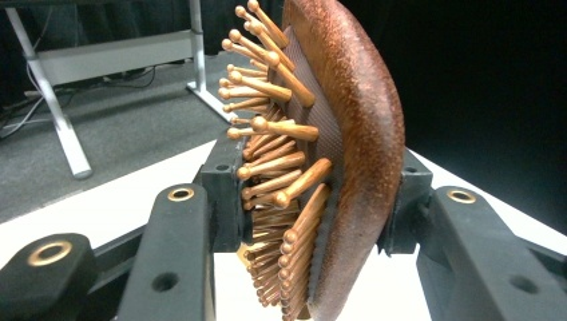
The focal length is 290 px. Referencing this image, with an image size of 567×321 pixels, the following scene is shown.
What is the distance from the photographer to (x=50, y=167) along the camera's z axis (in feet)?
4.197

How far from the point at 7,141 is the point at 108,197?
149.9 cm

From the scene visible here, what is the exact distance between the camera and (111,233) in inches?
12.77

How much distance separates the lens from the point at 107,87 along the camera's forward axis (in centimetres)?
182.5

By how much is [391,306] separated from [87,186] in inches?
52.22

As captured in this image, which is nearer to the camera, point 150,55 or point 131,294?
point 131,294

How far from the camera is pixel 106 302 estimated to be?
63 millimetres

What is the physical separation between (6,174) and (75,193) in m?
0.335

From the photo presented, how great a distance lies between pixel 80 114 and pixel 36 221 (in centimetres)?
153.9

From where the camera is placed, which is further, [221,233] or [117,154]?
[117,154]

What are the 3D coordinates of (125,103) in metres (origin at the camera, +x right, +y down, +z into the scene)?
(-0.940, -0.338, 1.712)

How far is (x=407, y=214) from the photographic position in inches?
3.41

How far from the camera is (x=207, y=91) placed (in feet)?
6.027

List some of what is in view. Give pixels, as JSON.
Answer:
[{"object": "brown wooden bristle hairbrush", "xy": [334, 154]}]

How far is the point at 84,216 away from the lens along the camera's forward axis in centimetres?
34.1

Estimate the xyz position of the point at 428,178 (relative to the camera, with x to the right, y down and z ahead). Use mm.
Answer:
(42, 5, 83)

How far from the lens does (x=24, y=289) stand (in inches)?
1.97

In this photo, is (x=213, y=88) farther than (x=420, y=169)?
Yes
